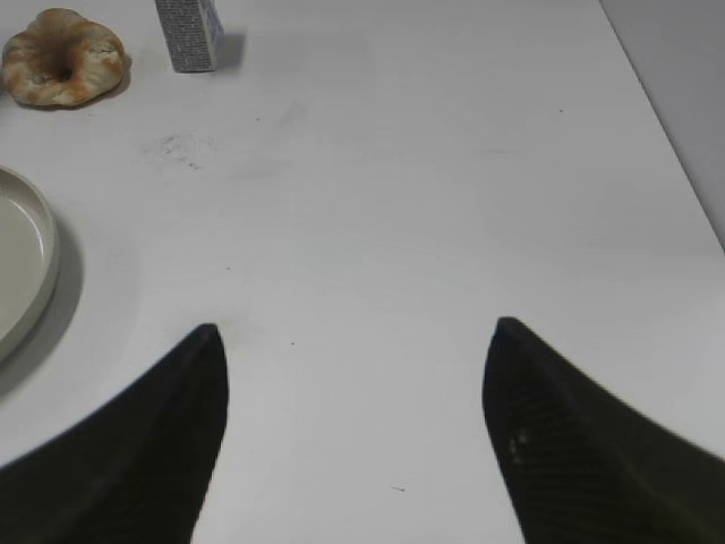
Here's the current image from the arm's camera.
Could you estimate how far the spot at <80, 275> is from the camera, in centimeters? The spot at <80, 275> sits about 38.4 cm away.
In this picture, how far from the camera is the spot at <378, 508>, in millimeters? About 287 mm.
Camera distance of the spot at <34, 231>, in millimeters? The spot at <34, 231> sits about 390 mm away.
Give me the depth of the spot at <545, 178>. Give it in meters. 0.411 m, roughly.
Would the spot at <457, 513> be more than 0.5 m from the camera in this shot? no
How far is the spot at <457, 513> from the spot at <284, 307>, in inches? Straight line: 6.2 in.
